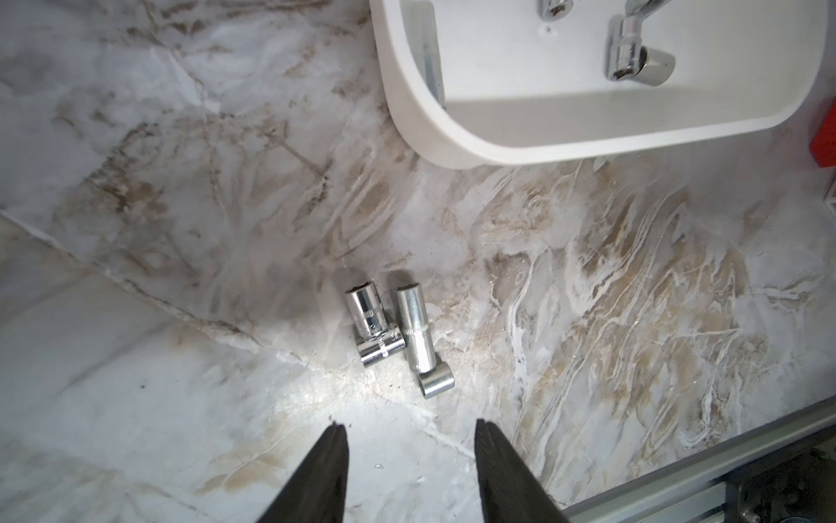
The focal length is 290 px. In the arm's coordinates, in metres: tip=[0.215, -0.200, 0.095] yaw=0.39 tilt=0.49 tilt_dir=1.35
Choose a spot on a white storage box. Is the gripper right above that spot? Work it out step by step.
White storage box: pixel (452, 145)
Going straight down, the gripper lands at: (376, 361)
Error right in the image: about 0.020 m
Error up in the image: about 0.093 m
Image right, in the arm's axes = (cos(yaw), sin(yaw)) = (cos(0.39), sin(0.39)) = (0.925, 0.380)
Image up, in the arm's axes = (-sin(yaw), cos(yaw)) = (-0.380, 0.925)
Move = error right * image right + error up * image up = 0.020 * (0.925, 0.380) + 0.093 * (-0.380, 0.925) = (-0.017, 0.094) m
New position = tip + move = (0.215, -0.200) + (-0.017, 0.094) = (0.198, -0.106) m
Length of the move = sqrt((-0.017)^2 + 0.094^2) = 0.096 m
Lined up (within 0.02 m)? 0.096 >= 0.02, so no
